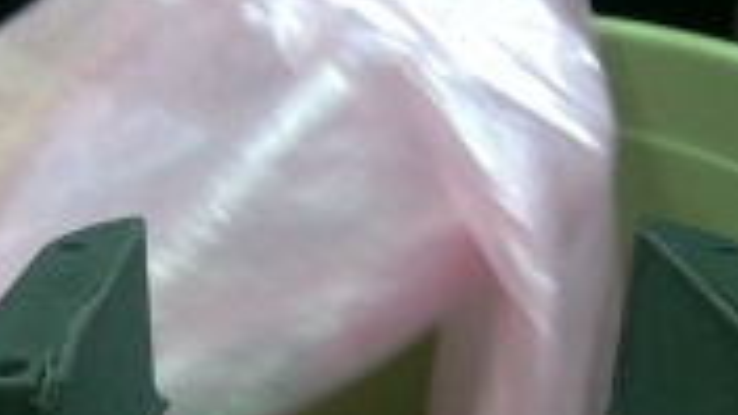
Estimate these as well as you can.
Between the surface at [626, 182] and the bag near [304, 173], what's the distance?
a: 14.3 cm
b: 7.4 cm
a

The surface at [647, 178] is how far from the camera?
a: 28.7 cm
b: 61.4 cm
a

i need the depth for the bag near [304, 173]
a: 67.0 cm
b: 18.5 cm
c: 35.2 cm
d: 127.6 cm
b

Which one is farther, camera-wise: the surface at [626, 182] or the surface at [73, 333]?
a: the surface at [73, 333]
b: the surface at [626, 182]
b

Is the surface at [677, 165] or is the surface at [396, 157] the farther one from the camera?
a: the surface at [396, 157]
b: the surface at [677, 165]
b

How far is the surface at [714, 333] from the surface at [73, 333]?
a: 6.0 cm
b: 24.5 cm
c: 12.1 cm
a

